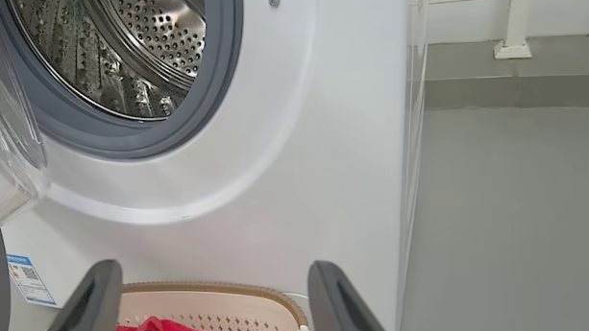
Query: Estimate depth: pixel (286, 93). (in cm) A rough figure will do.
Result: ~44 centimetres
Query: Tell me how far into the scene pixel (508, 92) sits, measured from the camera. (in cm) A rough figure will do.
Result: ~121 centimetres
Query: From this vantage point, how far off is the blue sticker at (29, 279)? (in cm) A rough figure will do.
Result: ~69 centimetres
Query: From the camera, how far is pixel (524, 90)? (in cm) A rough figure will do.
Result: ~120 centimetres
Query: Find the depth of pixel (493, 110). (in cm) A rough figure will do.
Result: ~123 centimetres
